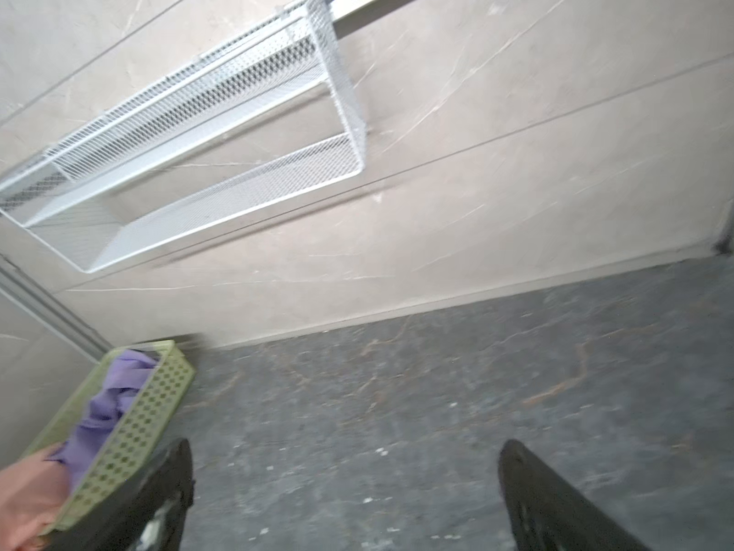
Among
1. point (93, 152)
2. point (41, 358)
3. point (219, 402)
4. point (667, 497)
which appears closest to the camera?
point (667, 497)

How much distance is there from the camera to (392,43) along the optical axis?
33.6 centimetres

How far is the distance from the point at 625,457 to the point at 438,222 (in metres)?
0.321

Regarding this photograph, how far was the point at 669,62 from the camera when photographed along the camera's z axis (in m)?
0.345

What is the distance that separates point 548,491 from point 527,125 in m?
0.407

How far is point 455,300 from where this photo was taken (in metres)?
0.534

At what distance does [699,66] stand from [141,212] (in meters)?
0.727

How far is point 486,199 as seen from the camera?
0.446 m

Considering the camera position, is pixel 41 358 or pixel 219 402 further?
pixel 41 358

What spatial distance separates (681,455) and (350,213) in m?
0.434

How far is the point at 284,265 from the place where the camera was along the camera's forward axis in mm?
533

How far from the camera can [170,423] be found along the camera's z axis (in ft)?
1.795

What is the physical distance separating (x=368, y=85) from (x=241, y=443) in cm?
50.5

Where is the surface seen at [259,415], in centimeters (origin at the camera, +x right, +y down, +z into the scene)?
(-17.9, 21.5, 49.6)

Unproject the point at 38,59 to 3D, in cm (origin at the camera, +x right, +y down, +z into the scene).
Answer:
(-39.8, -24.6, 34.6)

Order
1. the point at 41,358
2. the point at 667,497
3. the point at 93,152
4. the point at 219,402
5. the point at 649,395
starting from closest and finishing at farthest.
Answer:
the point at 667,497 → the point at 649,395 → the point at 93,152 → the point at 219,402 → the point at 41,358

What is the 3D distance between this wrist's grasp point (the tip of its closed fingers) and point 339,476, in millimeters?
351

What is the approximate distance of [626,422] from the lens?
34.1 cm

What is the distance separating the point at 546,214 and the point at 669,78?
17.0 centimetres

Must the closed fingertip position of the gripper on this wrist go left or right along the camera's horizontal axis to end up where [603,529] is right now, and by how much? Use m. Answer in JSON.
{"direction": "right", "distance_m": 0.053}

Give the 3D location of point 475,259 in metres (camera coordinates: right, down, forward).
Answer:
(0.172, -0.024, 0.509)

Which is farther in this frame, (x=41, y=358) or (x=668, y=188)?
(x=41, y=358)

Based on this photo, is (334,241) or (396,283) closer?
(334,241)

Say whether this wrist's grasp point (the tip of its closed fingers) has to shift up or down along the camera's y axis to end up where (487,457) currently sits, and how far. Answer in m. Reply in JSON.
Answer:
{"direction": "down", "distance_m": 0.140}

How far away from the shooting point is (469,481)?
1.128ft

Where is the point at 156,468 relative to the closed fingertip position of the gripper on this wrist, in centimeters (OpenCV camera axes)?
(-4.6, -0.4, -1.9)

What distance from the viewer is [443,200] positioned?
44.9 cm
